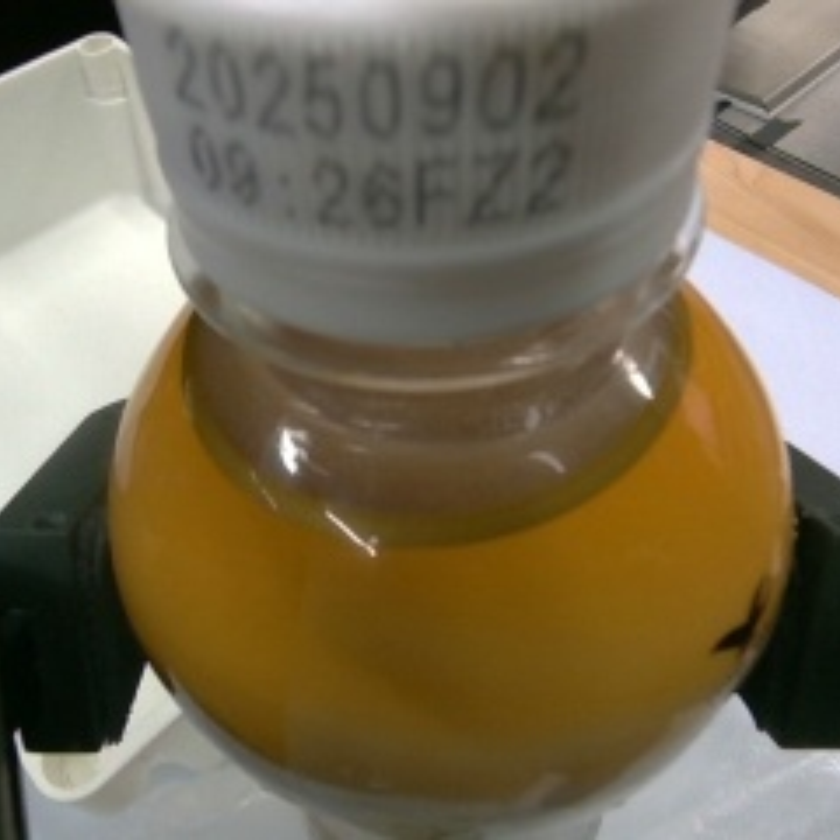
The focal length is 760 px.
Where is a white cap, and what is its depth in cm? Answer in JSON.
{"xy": [428, 148], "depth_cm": 4.5}
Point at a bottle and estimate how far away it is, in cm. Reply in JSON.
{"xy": [449, 502], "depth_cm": 6.5}
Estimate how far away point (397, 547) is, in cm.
6.5
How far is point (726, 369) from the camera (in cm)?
7.6
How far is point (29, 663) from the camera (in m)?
0.075
